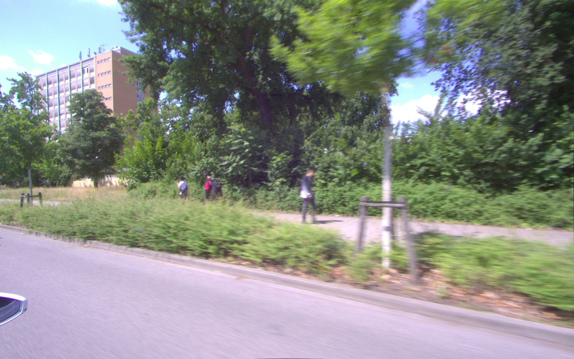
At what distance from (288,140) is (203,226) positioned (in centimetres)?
956

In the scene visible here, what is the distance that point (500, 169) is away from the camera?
29.2ft

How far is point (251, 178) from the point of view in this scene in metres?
14.0

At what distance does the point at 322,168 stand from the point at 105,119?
98.4 feet

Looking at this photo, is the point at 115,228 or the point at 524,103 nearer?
the point at 115,228

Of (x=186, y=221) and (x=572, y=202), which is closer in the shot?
(x=186, y=221)

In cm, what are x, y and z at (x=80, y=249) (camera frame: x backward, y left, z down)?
(-708, 498, 148)

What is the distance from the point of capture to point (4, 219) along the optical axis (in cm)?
1157

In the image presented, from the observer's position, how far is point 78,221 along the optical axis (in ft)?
26.1

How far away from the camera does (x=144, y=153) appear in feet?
74.7

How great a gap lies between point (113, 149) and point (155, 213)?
35.2m

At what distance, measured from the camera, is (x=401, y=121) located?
1156 cm

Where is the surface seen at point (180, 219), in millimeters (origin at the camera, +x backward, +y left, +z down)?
(-6417, 2339, 727)

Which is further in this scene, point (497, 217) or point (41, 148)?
point (41, 148)

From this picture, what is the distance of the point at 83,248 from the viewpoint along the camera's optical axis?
7068 mm

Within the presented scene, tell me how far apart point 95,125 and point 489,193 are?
36.8m

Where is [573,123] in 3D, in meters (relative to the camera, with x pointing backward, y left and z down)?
(-8.74, -8.51, -1.75)

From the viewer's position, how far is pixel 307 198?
8919mm

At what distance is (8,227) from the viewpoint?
34.8 feet

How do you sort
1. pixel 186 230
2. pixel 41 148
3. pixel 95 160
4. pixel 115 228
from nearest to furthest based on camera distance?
pixel 186 230 < pixel 115 228 < pixel 41 148 < pixel 95 160

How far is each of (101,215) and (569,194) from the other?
1280 cm

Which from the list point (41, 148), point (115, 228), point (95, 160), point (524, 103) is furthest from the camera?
point (95, 160)

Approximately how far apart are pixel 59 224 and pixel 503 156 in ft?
43.9
